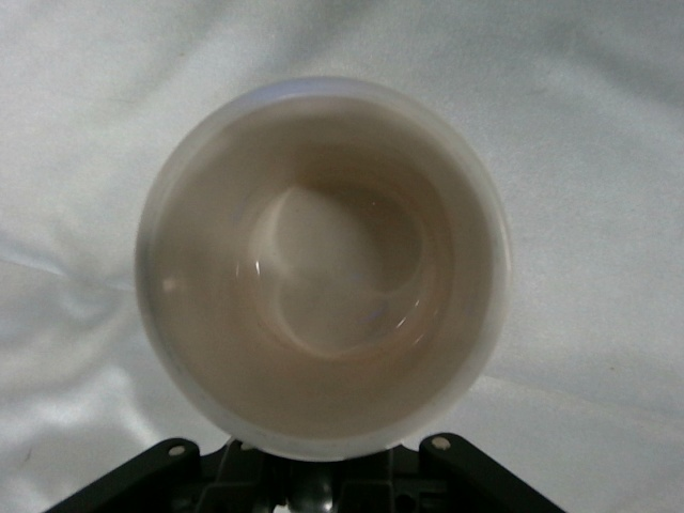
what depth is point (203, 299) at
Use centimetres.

13.4 cm.

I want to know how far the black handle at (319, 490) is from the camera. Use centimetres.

10.6 cm.

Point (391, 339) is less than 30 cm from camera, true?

Yes.

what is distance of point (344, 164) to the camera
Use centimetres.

14.9 cm.

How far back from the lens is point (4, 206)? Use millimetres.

258 mm.

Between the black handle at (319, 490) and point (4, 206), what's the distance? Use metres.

0.273 m.

